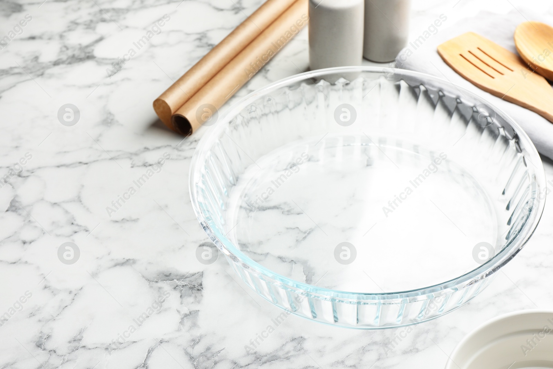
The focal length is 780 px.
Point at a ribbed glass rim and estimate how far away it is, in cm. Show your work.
Position in the image: (360, 295)
Endpoints: (188, 182), (542, 204)
Apparent size = sqrt((542 - 188)^2 + (204 - 182)^2) = 355 px
Real size ≈ 24.8 cm
Distance from the camera = focal length * real size / apparent size = 780 * 24.8 / 355 = 54.5 cm
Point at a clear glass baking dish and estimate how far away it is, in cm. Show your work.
Position in the image: (366, 194)
Endpoints: (189, 188), (543, 200)
Apparent size = sqrt((543 - 189)^2 + (200 - 188)^2) = 354 px
Real size ≈ 28.9 cm
Distance from the camera = focal length * real size / apparent size = 780 * 28.9 / 354 = 63.7 cm
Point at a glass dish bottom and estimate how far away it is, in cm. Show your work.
Position in the image: (360, 214)
Endpoints: (227, 205), (497, 223)
Apparent size = sqrt((497 - 227)^2 + (223 - 205)^2) = 271 px
Real size ≈ 21.8 cm
Distance from the camera = focal length * real size / apparent size = 780 * 21.8 / 271 = 62.7 cm
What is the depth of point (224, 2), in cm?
84.3
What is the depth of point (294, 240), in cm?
61.5
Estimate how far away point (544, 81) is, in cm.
68.7
